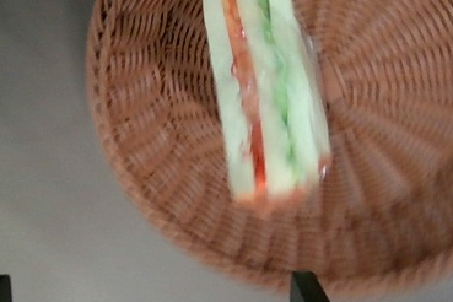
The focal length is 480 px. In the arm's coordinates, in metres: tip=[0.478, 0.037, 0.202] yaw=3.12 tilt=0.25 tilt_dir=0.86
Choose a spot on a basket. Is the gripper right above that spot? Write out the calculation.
Basket: at (447, 9)
Spot straight below the gripper: (223, 151)
Offset right in the image ≈ 0.131 m
Offset up in the image ≈ 0.065 m
Image right, in the arm's axes = (cos(yaw), sin(yaw)) = (cos(3.12), sin(3.12)) = (-1.000, 0.022)
Image up, in the arm's axes = (-sin(yaw), cos(yaw)) = (-0.022, -1.000)
Move = offset right · image right + offset up · image up = 0.131 · (-1.000, 0.022) + 0.065 · (-0.022, -1.000) = (-0.132, -0.062) m
Goal = tip + move = (0.478, 0.037) + (-0.132, -0.062) = (0.346, -0.025) m
Distance to move = √((-0.132)² + (-0.062)²) = 0.146 m
Lined up (within 0.02 m)? 0.146 ≥ 0.02, so no
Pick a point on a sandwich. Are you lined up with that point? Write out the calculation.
Sandwich: at (271, 111)
Spot straight below the gripper: (223, 151)
Offset right in the image ≈ 0.026 m
Offset up in the image ≈ 0.023 m
Image right, in the arm's axes = (cos(yaw), sin(yaw)) = (cos(3.12), sin(3.12)) = (-1.000, 0.022)
Image up, in the arm's axes = (-sin(yaw), cos(yaw)) = (-0.022, -1.000)
Move = offset right · image right + offset up · image up = 0.026 · (-1.000, 0.022) + 0.023 · (-0.022, -1.000) = (-0.027, -0.022) m
Goal = tip + move = (0.478, 0.037) + (-0.027, -0.022) = (0.451, 0.015) m
Distance to move = √((-0.027)² + (-0.022)²) = 0.035 m
Lined up (within 0.02 m)? 0.035 ≥ 0.02, so no
